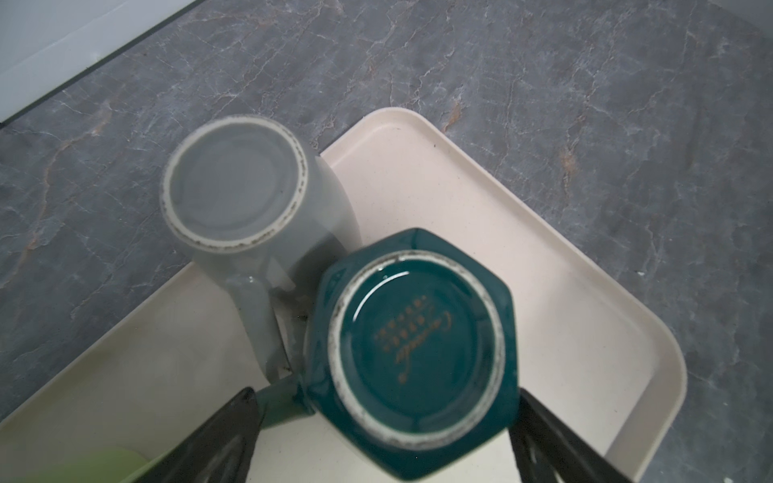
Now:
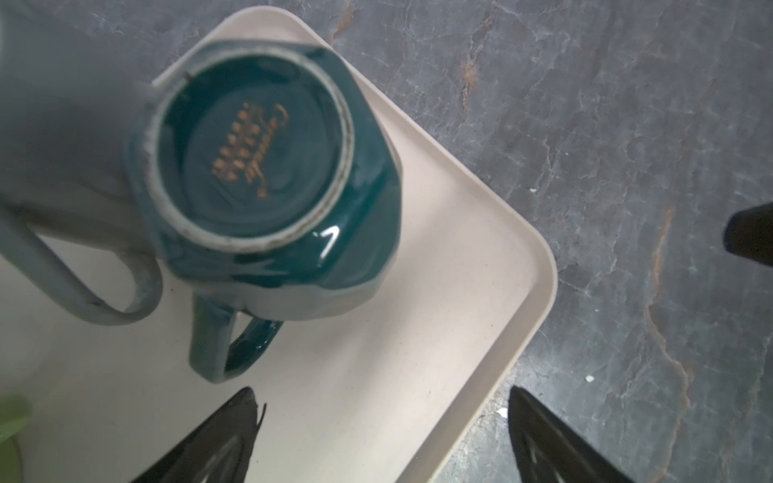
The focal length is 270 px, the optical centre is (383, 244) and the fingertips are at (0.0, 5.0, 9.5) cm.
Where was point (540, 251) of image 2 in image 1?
[661, 337]
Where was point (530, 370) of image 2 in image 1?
[660, 465]
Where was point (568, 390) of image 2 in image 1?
out of view
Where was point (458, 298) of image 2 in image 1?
[579, 379]
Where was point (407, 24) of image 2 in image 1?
[509, 120]
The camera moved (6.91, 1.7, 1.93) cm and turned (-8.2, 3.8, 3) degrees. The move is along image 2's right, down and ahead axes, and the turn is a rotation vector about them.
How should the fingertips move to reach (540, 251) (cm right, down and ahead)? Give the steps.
Same point in image 1: (661, 337)
Lens distortion: small
Without the rotation = (661, 337) rotated by (8.2, -3.8, -3) degrees = (621, 279)
Disparity in x = 621 - 540 = 81 px
Pixels from centre = 621 - 383 = 238 px
Depth = (focal length · move right - pixels from centre · move ahead) / disparity = (270 · 6.91 - 238 · 1.93) / 81 = (1865.7 - 459.34) / 81 = 1406.36 / 81 = 17.4 cm
Right of the camera = (x - centre x) · depth / focal length = (540 - 383) · 17.4 / 270 = 10.1 cm
Down from the camera = (y - centre y) · depth / focal length = (251 - 244) · 17.4 / 270 = 0.5 cm
Offset = (right, down, depth) - fingertips = (10.1, 0.5, 17.4) - (0.0, 5.0, 9.5) = (10.1, -4.5, 7.9) cm
Between the fingers? no
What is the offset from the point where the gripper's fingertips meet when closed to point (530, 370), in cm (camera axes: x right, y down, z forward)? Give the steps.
Same point in image 1: (660, 465)
Lens distortion: small
Without the rotation = (660, 465) rotated by (8.2, -3.8, -3) degrees = (612, 385)
Disparity in x = 612 - 530 = 82 px
Pixels from centre = 612 - 383 = 229 px
Depth = (focal length · move right - pixels from centre · move ahead) / disparity = (270 · 6.91 - 229 · 1.93) / 82 = (1865.7 - 441.97) / 82 = 1423.73 / 82 = 17.4 cm
Right of the camera ≈ 9.4 cm
Down from the camera ≈ 7.6 cm
Offset = (right, down, depth) - fingertips = (9.4, 7.6, 17.4) - (0.0, 5.0, 9.5) = (9.4, 2.6, 7.9) cm
Between the fingers? no
